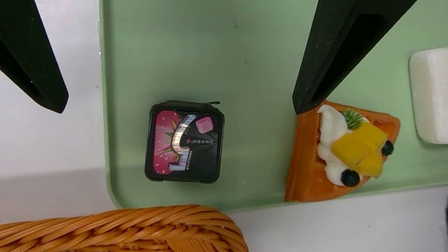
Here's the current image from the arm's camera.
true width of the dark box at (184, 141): 4.2 cm
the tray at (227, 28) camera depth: 25.7 cm
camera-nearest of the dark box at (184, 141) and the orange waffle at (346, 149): the dark box
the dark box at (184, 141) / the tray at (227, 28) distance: 12.8 cm
